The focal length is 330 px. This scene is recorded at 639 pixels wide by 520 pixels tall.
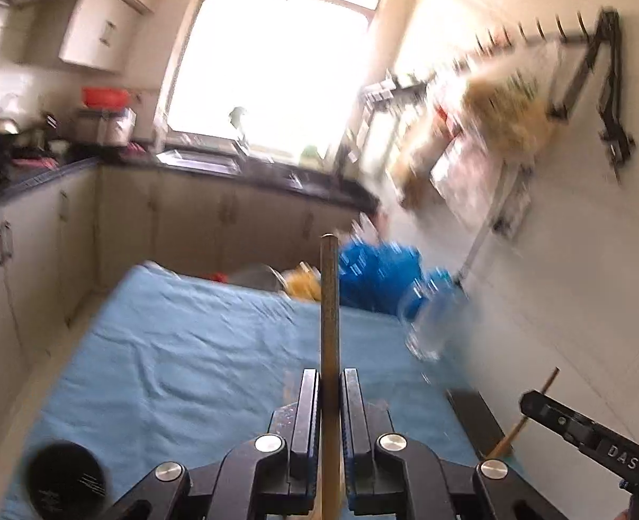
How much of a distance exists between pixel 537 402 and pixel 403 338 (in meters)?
0.507

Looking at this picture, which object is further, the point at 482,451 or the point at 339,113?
the point at 339,113

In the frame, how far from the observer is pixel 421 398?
1.653 feet

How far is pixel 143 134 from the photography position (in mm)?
1749

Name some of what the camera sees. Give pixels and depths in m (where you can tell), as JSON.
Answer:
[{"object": "long wooden chopstick", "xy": [330, 311], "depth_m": 0.116}, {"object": "round black cup", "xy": [66, 492]}, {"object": "table", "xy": [164, 354], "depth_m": 0.427}, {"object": "rack", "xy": [614, 73]}]

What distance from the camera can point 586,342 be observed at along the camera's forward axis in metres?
0.432

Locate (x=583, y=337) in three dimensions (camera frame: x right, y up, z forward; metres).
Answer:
(0.487, -0.128, 0.443)

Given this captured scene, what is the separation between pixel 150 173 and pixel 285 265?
82.6cm

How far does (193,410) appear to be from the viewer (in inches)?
14.02

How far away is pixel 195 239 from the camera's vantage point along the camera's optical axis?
1.535m

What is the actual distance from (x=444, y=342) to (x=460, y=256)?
13.53 inches

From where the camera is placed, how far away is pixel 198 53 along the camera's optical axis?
1.701 metres

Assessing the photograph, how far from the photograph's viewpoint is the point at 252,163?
1609 millimetres

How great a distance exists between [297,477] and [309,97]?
2141mm

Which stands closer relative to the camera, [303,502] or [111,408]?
[303,502]

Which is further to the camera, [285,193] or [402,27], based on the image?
[402,27]

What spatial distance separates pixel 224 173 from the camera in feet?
4.791

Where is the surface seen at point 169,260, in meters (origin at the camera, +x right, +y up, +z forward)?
(-0.774, 0.012, 1.555)
